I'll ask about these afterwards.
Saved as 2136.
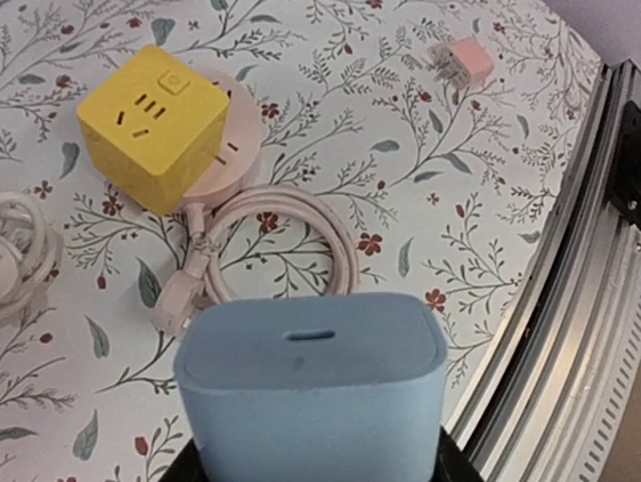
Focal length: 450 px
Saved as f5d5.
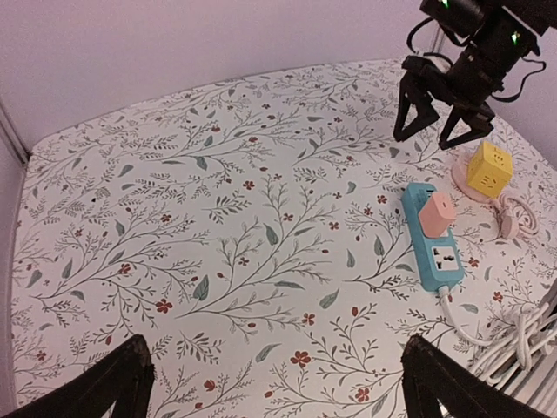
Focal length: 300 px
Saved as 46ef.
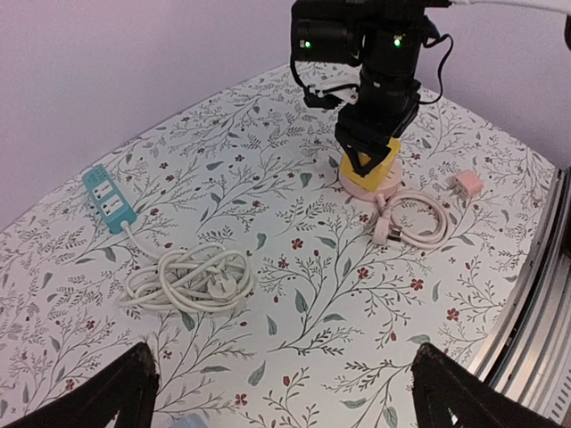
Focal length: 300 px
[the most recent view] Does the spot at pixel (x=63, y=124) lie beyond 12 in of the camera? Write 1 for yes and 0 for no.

1

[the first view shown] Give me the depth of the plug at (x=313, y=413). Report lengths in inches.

2.4 in or so.

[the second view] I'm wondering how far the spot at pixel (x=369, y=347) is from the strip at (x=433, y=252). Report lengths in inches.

The distance is about 5.7 in.

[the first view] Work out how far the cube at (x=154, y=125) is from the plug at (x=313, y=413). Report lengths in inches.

They're about 7.1 in apart.

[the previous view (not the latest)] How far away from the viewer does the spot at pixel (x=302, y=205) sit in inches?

It's roughly 16.2 in from the lens.

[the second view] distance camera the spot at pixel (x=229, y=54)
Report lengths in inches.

About 23.1 in.

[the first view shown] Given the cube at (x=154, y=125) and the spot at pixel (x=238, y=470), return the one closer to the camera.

The closer one is the spot at pixel (x=238, y=470).

